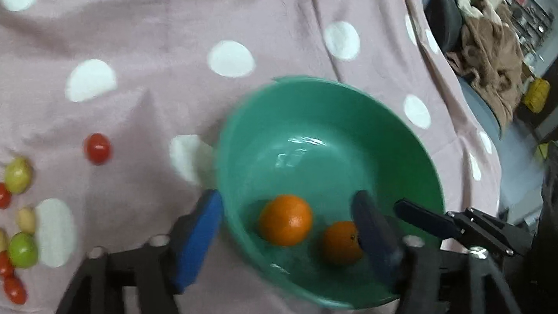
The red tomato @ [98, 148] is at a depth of 7 inches.
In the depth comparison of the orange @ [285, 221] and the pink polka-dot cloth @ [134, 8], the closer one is the orange.
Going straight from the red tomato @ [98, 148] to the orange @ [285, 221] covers 7 inches.
